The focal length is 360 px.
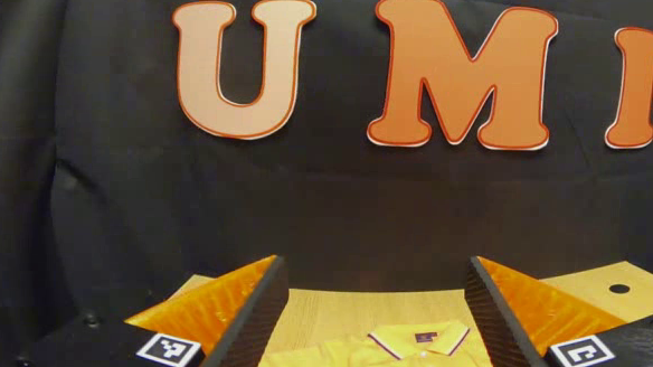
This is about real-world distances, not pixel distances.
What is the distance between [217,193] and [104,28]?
0.472 metres

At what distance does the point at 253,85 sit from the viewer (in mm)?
626

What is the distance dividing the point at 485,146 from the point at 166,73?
0.640 meters

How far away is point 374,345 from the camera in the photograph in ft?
1.868

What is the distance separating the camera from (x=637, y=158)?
59.5cm

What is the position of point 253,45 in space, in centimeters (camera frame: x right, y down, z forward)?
(-14.3, -28.2, 60.7)

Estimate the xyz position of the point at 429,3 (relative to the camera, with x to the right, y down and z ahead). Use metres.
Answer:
(0.184, -0.365, 0.550)

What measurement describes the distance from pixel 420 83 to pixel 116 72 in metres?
0.616

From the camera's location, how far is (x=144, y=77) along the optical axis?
2.065 feet

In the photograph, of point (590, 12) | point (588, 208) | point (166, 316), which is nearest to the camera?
point (166, 316)

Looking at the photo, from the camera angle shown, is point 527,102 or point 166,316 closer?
point 166,316

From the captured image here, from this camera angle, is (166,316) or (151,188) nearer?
(166,316)

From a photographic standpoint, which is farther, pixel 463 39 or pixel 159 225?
pixel 159 225

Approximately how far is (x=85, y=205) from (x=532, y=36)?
1.009 meters

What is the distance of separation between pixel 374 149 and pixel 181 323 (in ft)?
1.887

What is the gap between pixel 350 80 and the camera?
61.2 centimetres

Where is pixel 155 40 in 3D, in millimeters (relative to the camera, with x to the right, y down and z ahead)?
(-358, -300, 613)

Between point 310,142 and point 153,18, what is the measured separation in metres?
0.439

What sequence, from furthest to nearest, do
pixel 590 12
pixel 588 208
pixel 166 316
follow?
pixel 588 208 → pixel 590 12 → pixel 166 316

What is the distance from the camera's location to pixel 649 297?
0.516 metres

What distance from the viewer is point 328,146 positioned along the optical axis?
0.654 metres

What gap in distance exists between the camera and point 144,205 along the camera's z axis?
698mm

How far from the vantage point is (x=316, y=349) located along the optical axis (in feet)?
1.853
